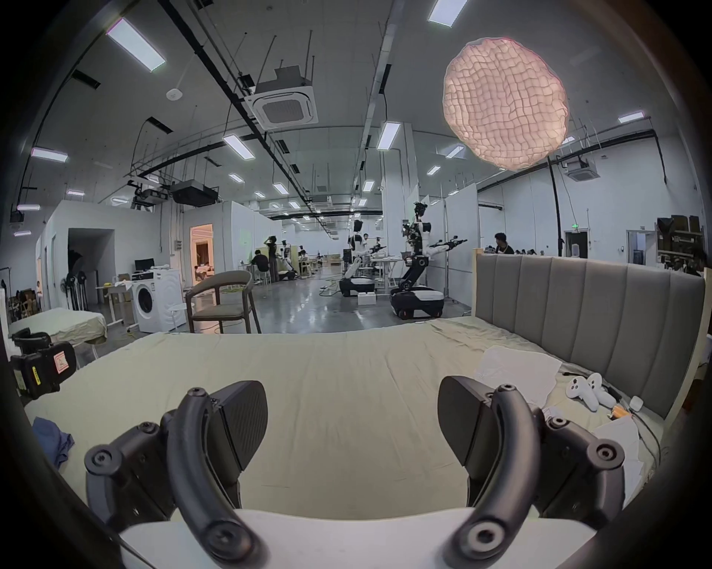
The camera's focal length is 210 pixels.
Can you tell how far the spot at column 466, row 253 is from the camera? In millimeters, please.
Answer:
roughly 2743 millimeters
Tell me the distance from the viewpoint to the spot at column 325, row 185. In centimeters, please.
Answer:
roughly 771 centimeters
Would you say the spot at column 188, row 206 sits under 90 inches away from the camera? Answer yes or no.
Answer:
no
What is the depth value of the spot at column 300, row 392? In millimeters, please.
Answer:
roughly 525 millimeters
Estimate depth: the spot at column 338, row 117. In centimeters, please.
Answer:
roughly 491 centimeters
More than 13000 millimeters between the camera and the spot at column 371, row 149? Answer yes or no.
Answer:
no
